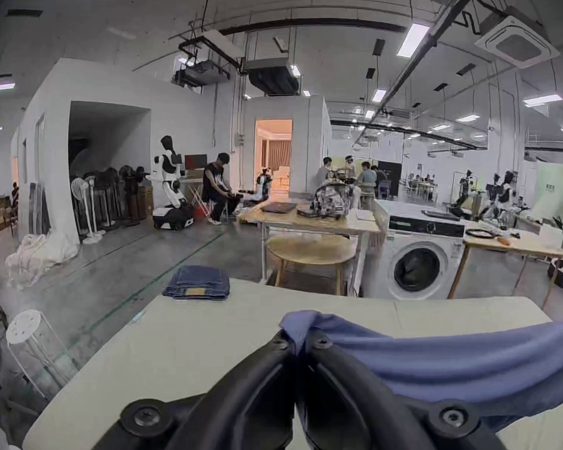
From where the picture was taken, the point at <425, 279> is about 128 centimeters away.
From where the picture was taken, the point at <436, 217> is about 119 centimeters away.
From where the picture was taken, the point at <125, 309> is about 144 centimeters away.
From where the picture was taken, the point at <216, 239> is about 304 centimeters away.
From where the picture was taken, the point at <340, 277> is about 159 centimeters away.
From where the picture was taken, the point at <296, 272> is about 221 centimeters away.
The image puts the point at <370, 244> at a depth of 153 centimeters.
